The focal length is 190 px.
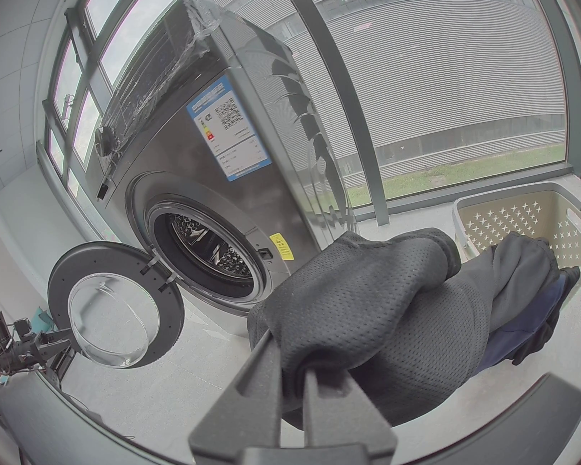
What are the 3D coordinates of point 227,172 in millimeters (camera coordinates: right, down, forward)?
(-79, -75, 220)

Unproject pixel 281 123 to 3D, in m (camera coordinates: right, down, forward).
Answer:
(-0.011, -0.144, 0.223)

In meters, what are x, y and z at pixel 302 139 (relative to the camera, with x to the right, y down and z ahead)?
(0.021, -0.154, 0.287)

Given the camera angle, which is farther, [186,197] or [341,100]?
[341,100]

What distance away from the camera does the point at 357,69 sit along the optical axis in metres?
0.633

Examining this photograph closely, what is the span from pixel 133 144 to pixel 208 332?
2.941 feet

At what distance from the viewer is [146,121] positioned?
193mm

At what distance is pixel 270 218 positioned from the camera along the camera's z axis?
249 mm

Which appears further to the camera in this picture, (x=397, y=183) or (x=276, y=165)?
(x=397, y=183)

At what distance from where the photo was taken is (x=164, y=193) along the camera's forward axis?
0.296 meters

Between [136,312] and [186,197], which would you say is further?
[136,312]

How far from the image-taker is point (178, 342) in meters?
0.839

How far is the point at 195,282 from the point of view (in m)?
0.505

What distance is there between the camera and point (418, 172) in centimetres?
84.5

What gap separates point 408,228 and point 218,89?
945mm

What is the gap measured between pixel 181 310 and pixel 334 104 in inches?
39.55

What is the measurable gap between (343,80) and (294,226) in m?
0.689

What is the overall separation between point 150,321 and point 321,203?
1.906 feet

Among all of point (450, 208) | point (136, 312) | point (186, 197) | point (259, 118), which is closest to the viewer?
point (259, 118)

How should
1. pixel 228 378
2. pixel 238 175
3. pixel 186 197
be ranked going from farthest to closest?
pixel 228 378 > pixel 186 197 > pixel 238 175

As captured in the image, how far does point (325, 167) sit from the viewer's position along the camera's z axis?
371 millimetres

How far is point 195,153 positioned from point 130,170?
181 mm

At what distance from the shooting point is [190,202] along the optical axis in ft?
0.957
